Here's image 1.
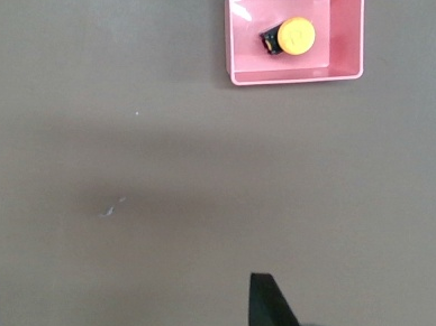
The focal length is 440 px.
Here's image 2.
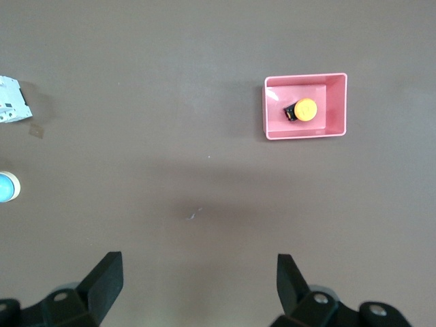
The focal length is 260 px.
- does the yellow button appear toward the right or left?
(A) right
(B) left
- A
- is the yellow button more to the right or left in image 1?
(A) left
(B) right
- B
